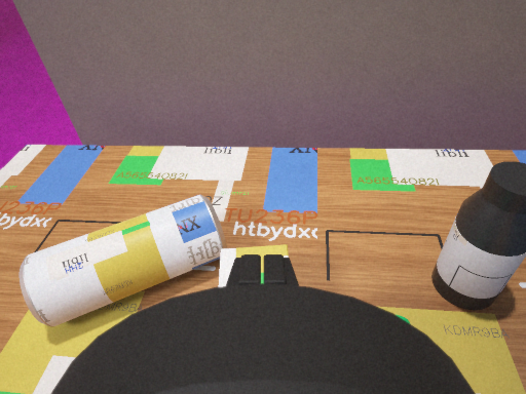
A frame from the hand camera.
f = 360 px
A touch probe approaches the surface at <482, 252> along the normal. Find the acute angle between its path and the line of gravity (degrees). 89
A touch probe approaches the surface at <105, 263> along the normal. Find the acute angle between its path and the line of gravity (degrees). 39
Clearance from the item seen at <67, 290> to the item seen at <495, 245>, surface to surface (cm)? 15.4
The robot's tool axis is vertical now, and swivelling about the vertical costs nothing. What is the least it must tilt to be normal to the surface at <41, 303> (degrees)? 60
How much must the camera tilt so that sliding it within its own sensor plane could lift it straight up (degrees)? 43
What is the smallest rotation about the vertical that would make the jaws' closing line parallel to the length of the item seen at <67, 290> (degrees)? 25
